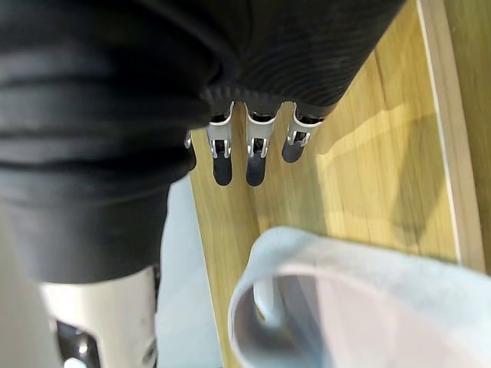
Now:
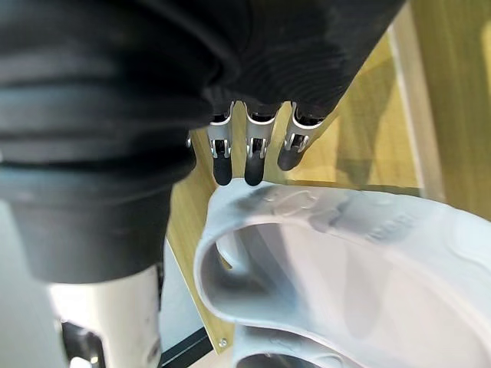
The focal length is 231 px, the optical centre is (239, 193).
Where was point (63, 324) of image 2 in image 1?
on the gripper
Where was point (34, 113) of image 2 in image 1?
on the gripper
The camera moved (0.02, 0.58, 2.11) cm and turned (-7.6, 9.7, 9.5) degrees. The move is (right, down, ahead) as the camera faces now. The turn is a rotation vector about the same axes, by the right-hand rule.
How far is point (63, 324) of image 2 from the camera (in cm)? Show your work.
Match in image 1: it moves with the camera, so can't triangulate
Estimated depth ≈ 5.1 cm
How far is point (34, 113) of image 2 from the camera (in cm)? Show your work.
Match in image 1: it moves with the camera, so can't triangulate
Estimated depth ≈ 3.7 cm
